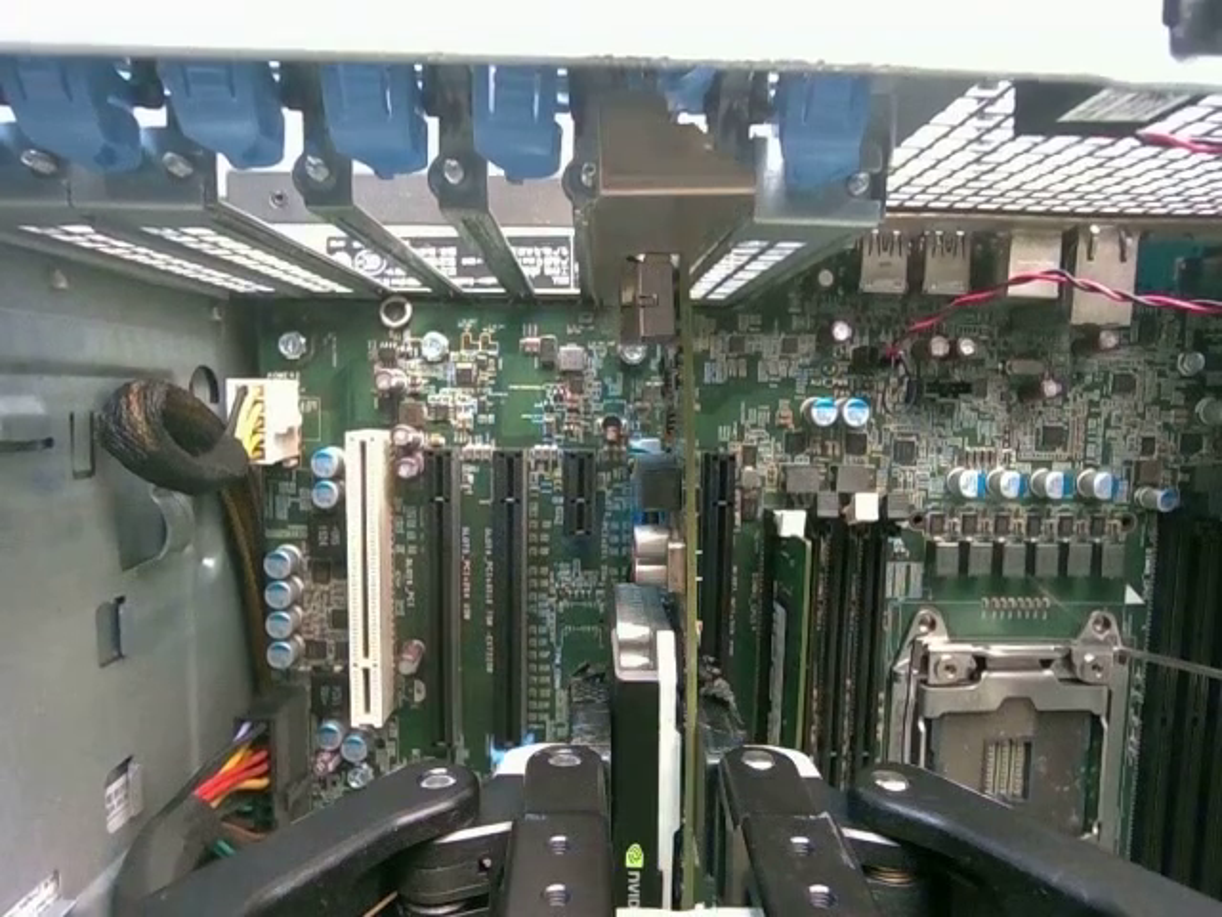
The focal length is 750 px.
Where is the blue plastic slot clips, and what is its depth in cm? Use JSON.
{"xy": [365, 106], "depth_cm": 9.7}
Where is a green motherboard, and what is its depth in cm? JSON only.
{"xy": [575, 383], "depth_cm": 22.3}
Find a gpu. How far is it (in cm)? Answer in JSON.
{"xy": [650, 709], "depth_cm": 12.8}
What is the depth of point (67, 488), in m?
0.153
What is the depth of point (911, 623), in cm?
23.0
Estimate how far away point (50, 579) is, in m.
0.148
